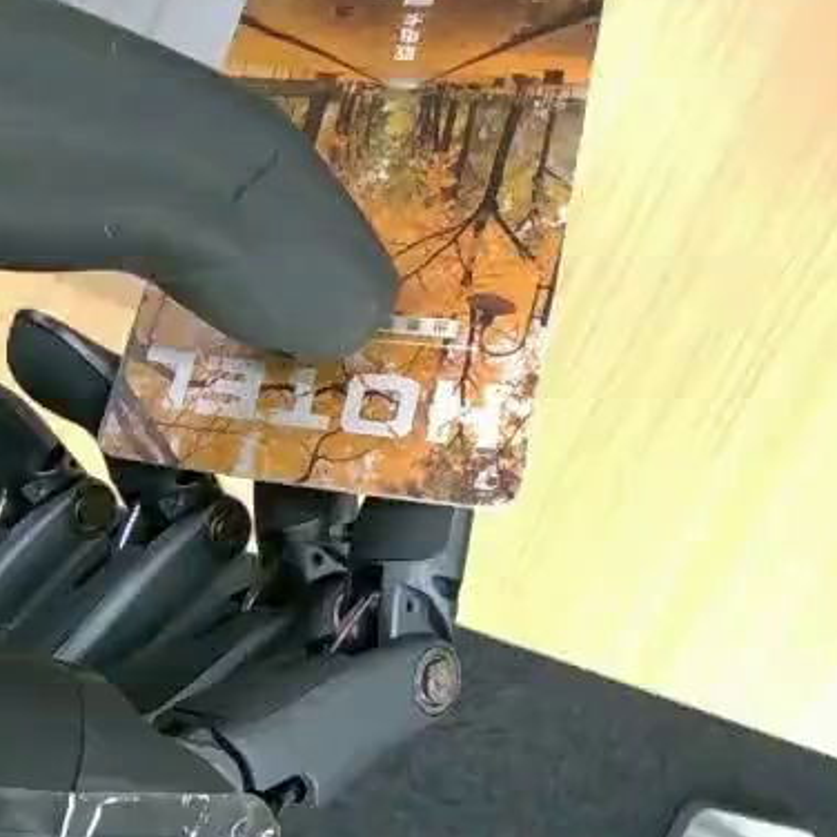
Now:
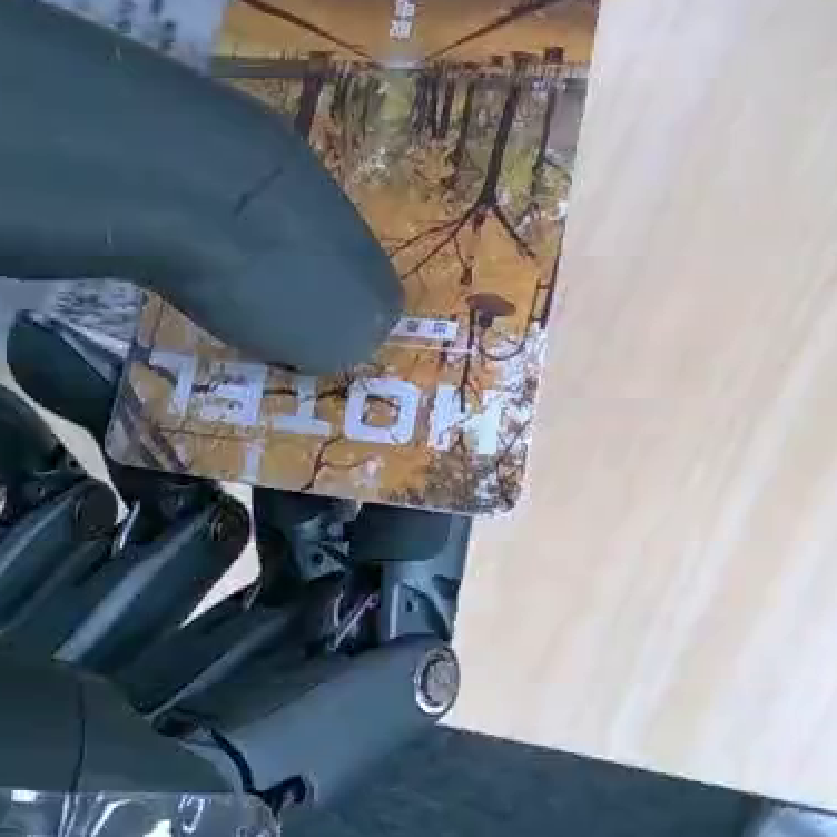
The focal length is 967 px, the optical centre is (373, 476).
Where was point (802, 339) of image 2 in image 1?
[774, 356]
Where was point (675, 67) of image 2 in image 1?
[698, 148]
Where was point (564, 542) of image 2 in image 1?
[588, 498]
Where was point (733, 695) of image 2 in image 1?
[703, 634]
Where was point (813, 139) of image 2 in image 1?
[792, 207]
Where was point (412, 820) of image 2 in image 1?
[368, 801]
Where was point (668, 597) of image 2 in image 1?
[661, 549]
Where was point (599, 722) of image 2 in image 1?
[601, 645]
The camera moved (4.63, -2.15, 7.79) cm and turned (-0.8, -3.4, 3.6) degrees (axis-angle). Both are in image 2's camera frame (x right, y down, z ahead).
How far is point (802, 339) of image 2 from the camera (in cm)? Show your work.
Same point in image 1: (774, 356)
Lens distortion: small
Without the rotation = (774, 356) rotated by (0.8, 3.4, -3.6) degrees = (835, 311)
Shift in x = 835 − 802 = 33 px
Pixels from centre = 835 − 373 = 462 px
Depth = (focal length × move right − pixels from centre × move ahead) / shift = (967 × 4.63 − 462 × 7.79) / 33 = (4477.21 − 3598.98) / 33 = 878.23 / 33 = 26.6 cm
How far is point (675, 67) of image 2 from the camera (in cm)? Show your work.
Same point in image 1: (698, 148)
Lens distortion: small
Without the rotation = (698, 148) rotated by (0.8, 3.4, -3.6) degrees = (743, 103)
Shift in x = 743 − 675 = 68 px
Pixels from centre = 743 − 373 = 370 px
Depth = (focal length × move right − pixels from centre × move ahead) / shift = (967 × 4.63 − 370 × 7.79) / 68 = (4477.21 − 2882.3) / 68 = 1594.91 / 68 = 23.5 cm
